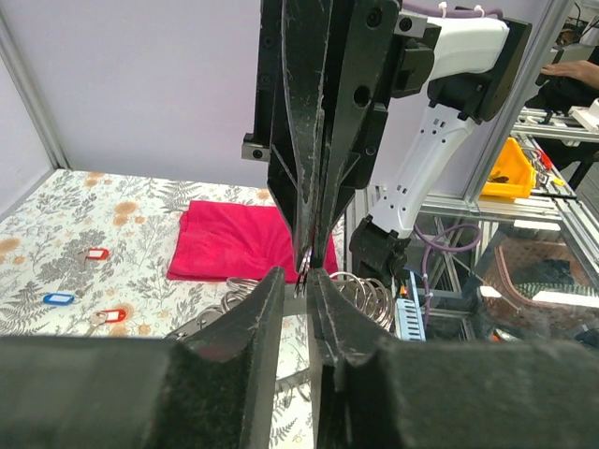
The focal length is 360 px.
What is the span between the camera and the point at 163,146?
874 mm

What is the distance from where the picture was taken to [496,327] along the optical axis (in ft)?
2.063

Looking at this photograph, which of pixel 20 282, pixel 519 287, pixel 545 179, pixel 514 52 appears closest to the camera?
pixel 514 52

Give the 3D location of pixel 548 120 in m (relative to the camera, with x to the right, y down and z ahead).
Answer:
(0.847, -0.374, 1.231)

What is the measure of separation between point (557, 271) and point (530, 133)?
0.625 m

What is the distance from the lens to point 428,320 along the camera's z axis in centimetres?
63.1

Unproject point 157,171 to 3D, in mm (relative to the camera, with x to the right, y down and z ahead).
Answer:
(-368, -147, 925)

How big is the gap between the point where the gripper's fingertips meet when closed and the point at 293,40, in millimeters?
98

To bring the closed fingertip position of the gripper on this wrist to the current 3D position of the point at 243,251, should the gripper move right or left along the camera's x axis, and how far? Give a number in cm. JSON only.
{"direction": "left", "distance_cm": 10.7}

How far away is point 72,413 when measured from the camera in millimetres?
29

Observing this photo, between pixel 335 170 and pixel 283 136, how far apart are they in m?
0.048

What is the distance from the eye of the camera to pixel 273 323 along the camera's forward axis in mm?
107

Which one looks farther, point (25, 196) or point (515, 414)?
point (25, 196)

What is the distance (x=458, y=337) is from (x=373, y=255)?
8.34 inches

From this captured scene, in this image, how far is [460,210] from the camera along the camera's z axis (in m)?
0.855

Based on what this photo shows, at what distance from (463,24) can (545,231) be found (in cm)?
64.6

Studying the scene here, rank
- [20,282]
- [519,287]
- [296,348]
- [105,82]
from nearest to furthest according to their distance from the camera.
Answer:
[296,348], [20,282], [519,287], [105,82]

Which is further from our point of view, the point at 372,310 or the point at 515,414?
the point at 372,310

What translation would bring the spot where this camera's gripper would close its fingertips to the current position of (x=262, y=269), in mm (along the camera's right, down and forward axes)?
(-68, 55, 514)

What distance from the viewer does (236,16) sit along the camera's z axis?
0.678 metres

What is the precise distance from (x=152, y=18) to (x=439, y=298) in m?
0.760

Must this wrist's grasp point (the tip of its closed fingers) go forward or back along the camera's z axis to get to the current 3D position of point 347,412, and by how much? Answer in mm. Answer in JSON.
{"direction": "back", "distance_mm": 94}

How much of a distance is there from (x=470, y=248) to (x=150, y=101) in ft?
2.450

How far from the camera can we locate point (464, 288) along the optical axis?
27.11 inches

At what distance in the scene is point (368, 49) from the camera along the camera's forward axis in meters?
0.157

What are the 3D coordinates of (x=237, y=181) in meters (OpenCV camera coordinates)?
(-0.164, -0.120, 0.926)

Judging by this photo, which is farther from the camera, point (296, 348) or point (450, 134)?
point (296, 348)
